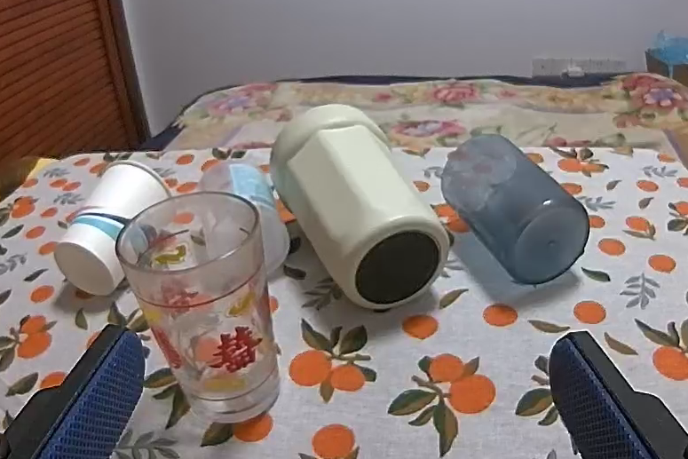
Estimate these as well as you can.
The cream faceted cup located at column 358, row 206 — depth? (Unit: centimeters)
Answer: Approximately 30.9 cm.
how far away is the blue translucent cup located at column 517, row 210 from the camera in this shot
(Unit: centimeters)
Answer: The depth is 31.8 cm.
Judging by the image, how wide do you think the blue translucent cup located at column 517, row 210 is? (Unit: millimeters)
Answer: The blue translucent cup located at column 517, row 210: about 61 mm.
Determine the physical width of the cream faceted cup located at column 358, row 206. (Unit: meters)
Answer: Best guess: 0.071 m.
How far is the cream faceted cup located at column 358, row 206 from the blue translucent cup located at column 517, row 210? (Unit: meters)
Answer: Just about 0.097 m.
